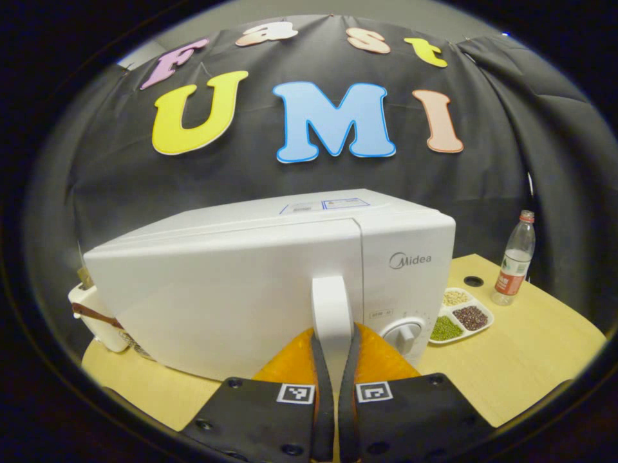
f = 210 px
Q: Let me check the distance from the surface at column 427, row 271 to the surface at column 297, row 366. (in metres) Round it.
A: 0.12 m
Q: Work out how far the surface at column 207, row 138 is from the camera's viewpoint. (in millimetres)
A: 503 mm
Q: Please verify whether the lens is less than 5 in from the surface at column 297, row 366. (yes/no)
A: yes
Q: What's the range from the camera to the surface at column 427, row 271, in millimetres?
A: 139 mm
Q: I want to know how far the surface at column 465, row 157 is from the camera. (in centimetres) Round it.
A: 54 cm
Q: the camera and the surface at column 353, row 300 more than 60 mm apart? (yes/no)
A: yes
